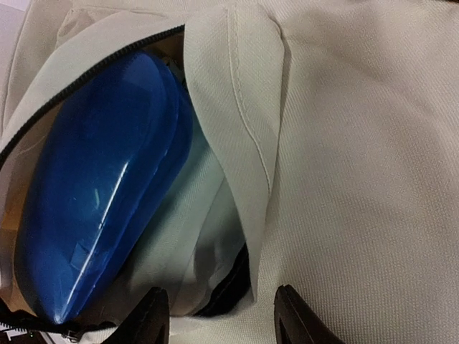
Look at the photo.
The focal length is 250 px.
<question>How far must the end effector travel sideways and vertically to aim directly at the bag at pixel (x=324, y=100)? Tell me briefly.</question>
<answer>Shift 1.5 inches to the right and 2.9 inches up.</answer>
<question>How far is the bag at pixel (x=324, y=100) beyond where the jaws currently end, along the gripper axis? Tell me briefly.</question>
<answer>Something like 1.3 inches.</answer>
